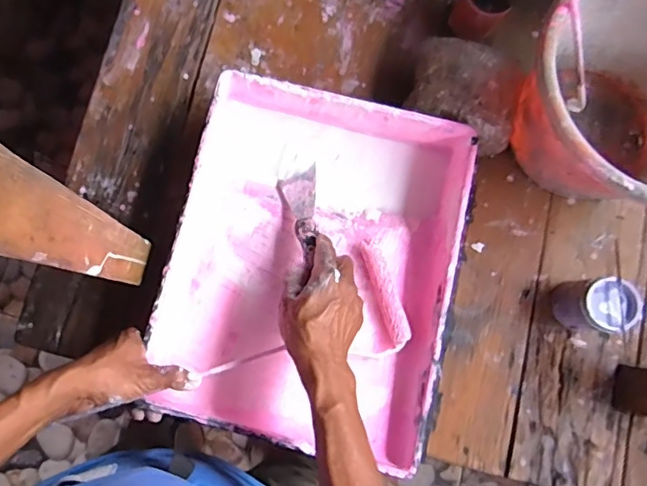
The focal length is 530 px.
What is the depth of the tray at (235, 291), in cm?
55.8
